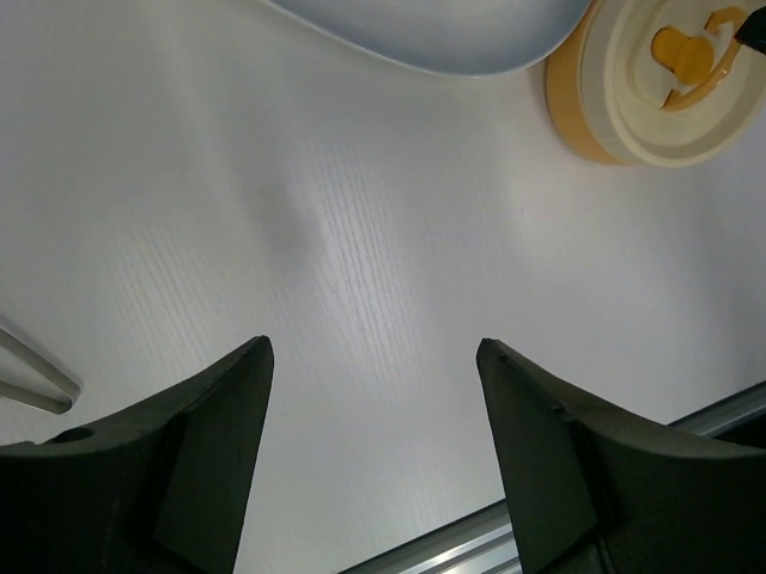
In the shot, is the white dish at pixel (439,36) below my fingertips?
No
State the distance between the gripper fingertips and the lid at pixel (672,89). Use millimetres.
246 millimeters
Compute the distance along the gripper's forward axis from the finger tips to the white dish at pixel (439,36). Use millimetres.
213 millimeters
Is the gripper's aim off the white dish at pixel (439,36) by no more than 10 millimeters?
No
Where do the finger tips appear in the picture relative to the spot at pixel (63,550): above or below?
Above
